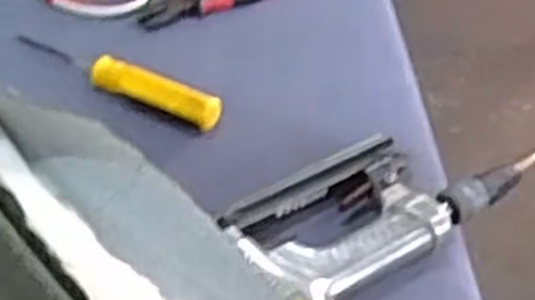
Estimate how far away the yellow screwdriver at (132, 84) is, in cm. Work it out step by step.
Edges: (18, 38), (221, 119)
Real size across the line of sight ~ 18.2 cm
Apparent size = sqrt((221 - 18)**2 + (119 - 38)**2) = 219 px
Focal length ~ 940 px
Distance from the camera = focal length * real size / apparent size = 940 * 18.2 / 219 = 78.1 cm
